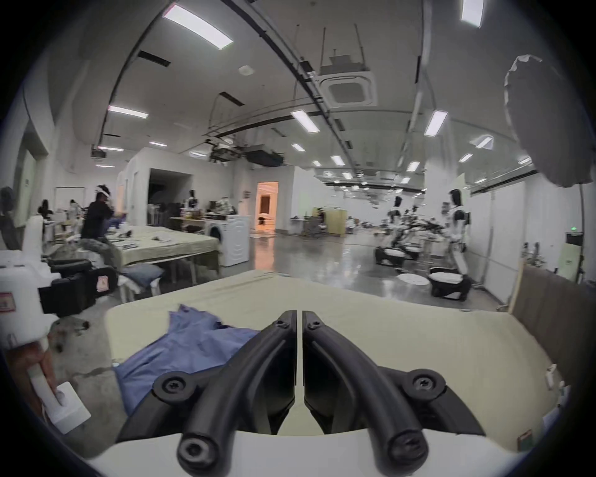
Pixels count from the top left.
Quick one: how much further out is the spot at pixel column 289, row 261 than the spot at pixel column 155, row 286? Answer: 2.57 m.
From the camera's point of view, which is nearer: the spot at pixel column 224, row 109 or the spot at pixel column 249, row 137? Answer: The spot at pixel column 224, row 109.
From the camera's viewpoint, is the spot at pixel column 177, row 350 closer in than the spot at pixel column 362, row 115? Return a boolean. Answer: True
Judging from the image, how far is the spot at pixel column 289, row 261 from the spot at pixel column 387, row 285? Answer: 1.93 m.
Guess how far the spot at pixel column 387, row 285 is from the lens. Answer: 2.48 m.
